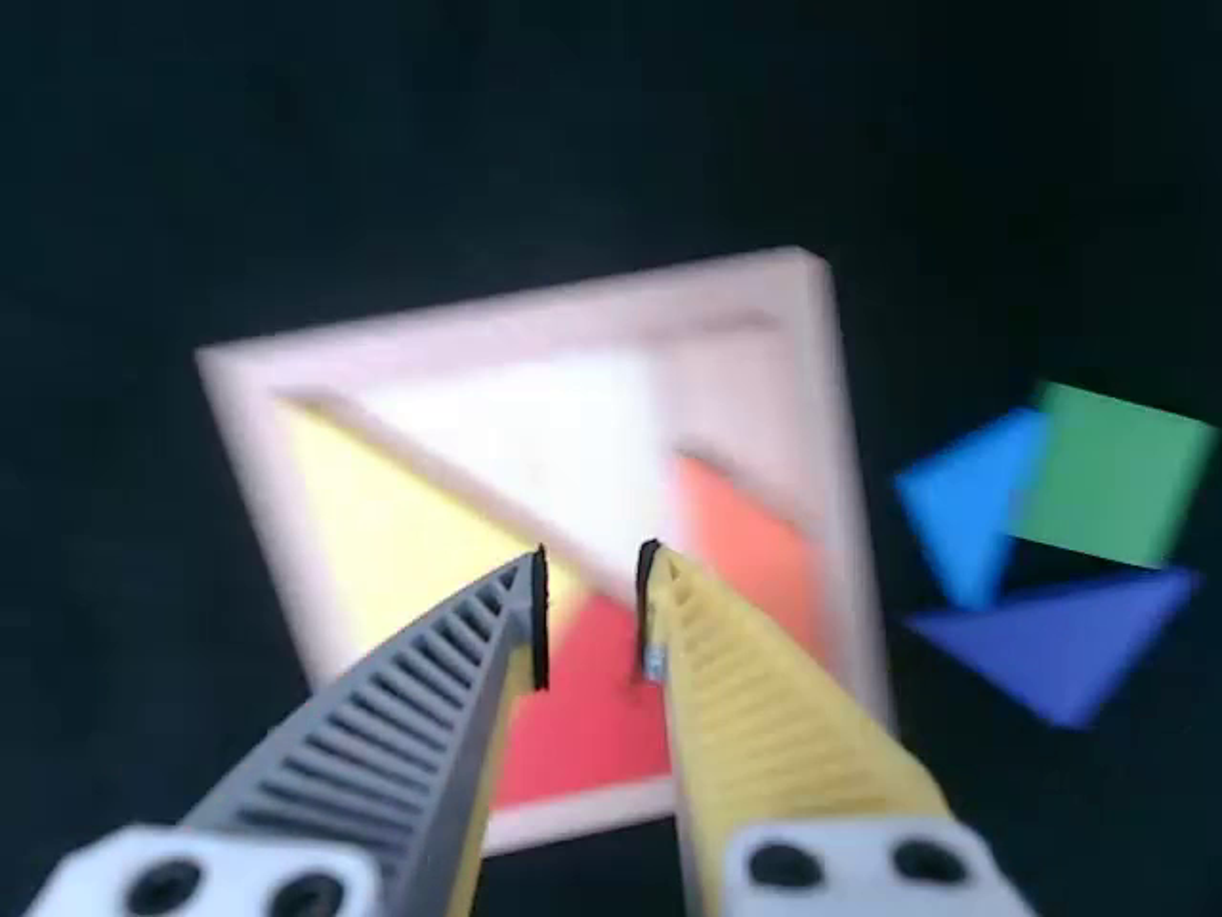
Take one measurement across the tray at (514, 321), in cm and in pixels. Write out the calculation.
Physical size ≈ 12.5 cm
Edge pixels: (511, 297), (602, 830)
Size in the image = √((602 − 511)² + (830 − 297)²) = 541 px
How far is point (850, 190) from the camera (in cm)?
17.6
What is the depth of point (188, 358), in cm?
17.5
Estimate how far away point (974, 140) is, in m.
0.175
